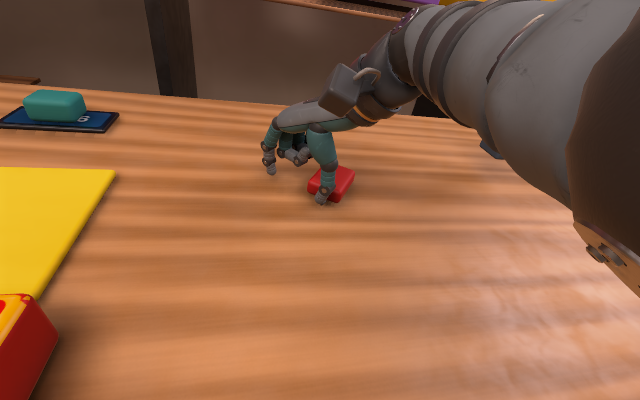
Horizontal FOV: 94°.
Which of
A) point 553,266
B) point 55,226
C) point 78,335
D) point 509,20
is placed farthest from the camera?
point 553,266

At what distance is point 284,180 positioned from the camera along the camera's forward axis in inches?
16.84

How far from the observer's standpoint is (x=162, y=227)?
0.321 meters

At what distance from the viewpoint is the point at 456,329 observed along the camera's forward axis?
0.276 meters

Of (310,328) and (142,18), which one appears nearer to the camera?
(310,328)

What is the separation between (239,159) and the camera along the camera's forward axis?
0.455 metres

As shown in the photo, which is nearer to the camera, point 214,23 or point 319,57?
point 214,23

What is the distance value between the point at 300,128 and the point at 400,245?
18.1cm

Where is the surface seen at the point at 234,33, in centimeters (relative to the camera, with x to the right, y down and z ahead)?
(-38.2, -74.4, 132.6)

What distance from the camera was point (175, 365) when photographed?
21.7 cm

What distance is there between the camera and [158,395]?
20.1cm

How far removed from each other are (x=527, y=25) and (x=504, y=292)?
29.8 centimetres

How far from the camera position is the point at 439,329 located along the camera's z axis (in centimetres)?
27.3

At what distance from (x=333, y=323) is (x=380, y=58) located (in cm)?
23.5

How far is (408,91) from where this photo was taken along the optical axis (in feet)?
0.892

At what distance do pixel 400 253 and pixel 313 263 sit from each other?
105 mm

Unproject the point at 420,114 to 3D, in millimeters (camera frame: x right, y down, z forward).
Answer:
(493, -419, 1453)

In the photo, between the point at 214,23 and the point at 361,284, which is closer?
the point at 361,284

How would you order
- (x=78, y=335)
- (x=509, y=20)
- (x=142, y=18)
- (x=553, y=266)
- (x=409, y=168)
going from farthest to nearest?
1. (x=142, y=18)
2. (x=409, y=168)
3. (x=553, y=266)
4. (x=78, y=335)
5. (x=509, y=20)

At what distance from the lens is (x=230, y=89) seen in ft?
4.819

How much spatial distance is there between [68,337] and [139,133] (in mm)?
341

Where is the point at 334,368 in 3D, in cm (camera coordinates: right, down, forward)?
(1.1, 13.2, 23.2)

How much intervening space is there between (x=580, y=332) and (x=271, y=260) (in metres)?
0.316
